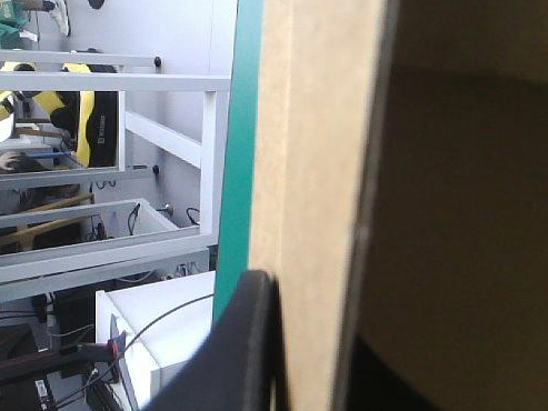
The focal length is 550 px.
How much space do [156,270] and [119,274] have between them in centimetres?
24.1

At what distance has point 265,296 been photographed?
10.4 centimetres

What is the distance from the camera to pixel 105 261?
2225 mm

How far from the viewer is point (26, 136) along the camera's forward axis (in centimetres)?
432.3

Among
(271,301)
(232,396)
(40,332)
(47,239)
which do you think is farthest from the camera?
(47,239)

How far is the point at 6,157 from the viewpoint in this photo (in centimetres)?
423.9

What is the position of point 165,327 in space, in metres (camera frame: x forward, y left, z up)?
(1.765, 0.341, -0.380)

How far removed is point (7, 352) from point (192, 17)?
1.714 metres

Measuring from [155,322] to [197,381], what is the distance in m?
1.759

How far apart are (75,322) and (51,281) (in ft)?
1.182

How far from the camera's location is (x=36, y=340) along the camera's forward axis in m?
1.992

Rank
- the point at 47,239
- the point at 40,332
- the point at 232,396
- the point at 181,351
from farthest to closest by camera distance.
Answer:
the point at 47,239 → the point at 40,332 → the point at 181,351 → the point at 232,396

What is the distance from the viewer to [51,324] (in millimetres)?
2475

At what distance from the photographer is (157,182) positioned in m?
3.359

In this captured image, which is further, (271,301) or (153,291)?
(153,291)

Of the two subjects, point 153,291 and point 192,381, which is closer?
point 192,381

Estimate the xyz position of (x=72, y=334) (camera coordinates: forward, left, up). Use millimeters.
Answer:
(2414, 855, -548)

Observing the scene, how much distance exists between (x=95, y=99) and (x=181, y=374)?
3954 mm

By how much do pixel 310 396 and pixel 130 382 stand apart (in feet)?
5.809

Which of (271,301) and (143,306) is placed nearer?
(271,301)

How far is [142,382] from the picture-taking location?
1633 mm

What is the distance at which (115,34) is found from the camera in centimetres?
352.2

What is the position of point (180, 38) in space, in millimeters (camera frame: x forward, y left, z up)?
(2815, 486, 873)
